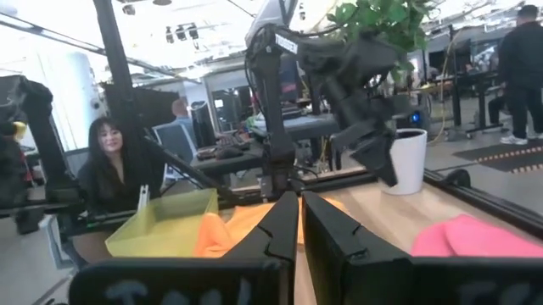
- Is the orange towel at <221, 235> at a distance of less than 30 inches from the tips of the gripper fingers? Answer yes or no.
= Yes
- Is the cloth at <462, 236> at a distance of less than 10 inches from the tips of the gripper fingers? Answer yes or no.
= No
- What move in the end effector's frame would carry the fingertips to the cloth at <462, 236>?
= 10.9 inches right, then 8.1 inches down, then 9.7 inches forward
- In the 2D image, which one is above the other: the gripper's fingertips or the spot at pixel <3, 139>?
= The spot at pixel <3, 139>
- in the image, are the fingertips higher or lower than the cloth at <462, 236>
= Higher
